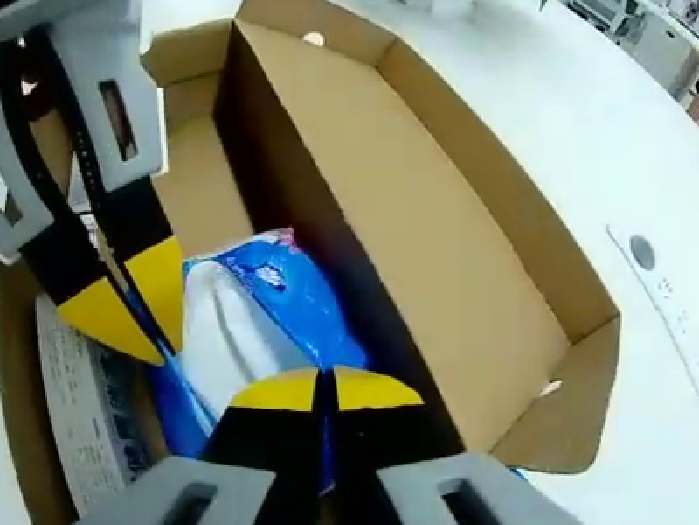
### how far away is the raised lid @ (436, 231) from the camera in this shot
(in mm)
~181mm.

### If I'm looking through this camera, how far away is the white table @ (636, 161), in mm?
~350mm.

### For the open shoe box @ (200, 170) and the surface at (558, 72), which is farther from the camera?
The surface at (558, 72).

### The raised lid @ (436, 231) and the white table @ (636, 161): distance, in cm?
~38cm.

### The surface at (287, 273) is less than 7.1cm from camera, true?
No.

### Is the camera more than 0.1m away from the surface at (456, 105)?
Yes.

